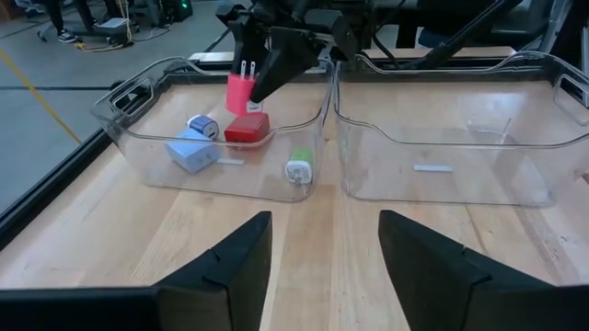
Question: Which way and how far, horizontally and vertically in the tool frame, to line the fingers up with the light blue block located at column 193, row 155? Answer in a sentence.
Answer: Move the gripper 12.1 cm to the left and 4.0 cm down.

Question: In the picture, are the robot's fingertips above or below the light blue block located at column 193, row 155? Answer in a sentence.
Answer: The robot's fingertips appear below the light blue block located at column 193, row 155 in the picture.

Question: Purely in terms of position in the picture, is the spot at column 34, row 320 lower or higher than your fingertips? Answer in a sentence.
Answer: The spot at column 34, row 320 is lower in the picture.

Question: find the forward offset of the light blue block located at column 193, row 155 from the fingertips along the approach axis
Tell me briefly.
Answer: 20.6 cm in the pointing direction.

